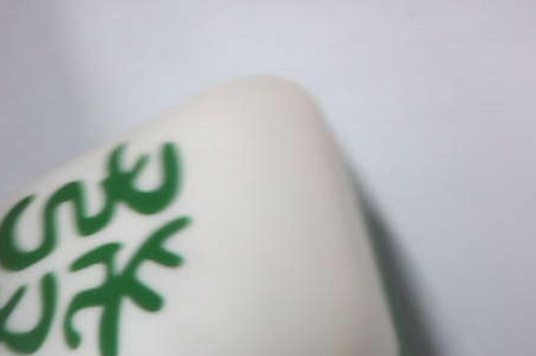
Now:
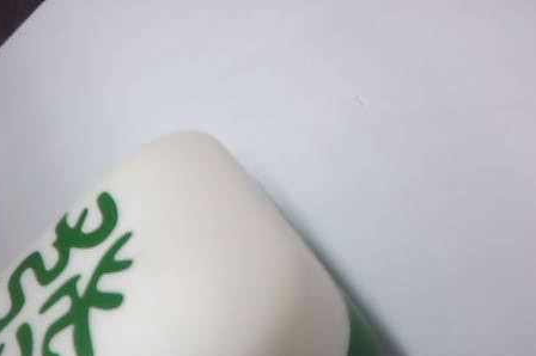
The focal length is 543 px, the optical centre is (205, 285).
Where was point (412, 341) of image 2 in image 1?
[449, 267]
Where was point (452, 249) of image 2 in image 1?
[499, 172]
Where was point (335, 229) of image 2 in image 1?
[373, 151]
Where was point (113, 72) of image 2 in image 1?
out of view
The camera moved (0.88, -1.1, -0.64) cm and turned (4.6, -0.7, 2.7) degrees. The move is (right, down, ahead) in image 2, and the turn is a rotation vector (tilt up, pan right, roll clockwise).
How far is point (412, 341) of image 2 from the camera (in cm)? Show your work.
Same point in image 1: (449, 267)
Lens distortion: small
With the camera's turn undone = (449, 267) rotated by (-4.6, 0.7, -2.7) degrees = (457, 299)
Disparity in x = 457 - 412 = 45 px
Pixels from centre = 457 - 205 = 252 px
Depth = (focal length × move right - pixels from centre × move ahead) / disparity = (543 × 0.88 - 252 × (-0.64)) / 45 = (477.84 - (-161.28)) / 45 = 639.12 / 45 = 14.2 cm
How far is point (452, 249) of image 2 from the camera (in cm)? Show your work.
Same point in image 1: (499, 172)
Lens distortion: small
With the camera's turn undone = (499, 172) rotated by (-4.6, 0.7, -2.7) degrees = (499, 203)
Disparity in x = 499 - 452 = 47 px
Pixels from centre = 499 - 205 = 294 px
Depth = (focal length × move right - pixels from centre × move ahead) / disparity = (543 × 0.88 - 294 × (-0.64)) / 47 = (477.84 - (-188.16)) / 47 = 666 / 47 = 14.2 cm
